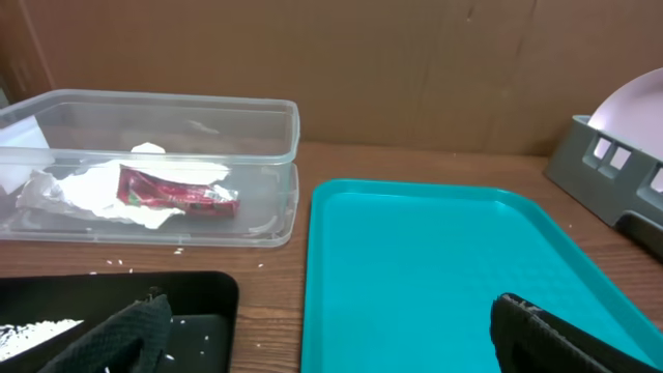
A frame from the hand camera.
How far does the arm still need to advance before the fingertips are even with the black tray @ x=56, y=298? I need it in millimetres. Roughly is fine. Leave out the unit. 121
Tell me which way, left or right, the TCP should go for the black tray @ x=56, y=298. left
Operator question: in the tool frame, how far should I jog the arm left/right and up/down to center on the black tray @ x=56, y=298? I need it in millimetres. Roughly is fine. left: 213, then down: 117
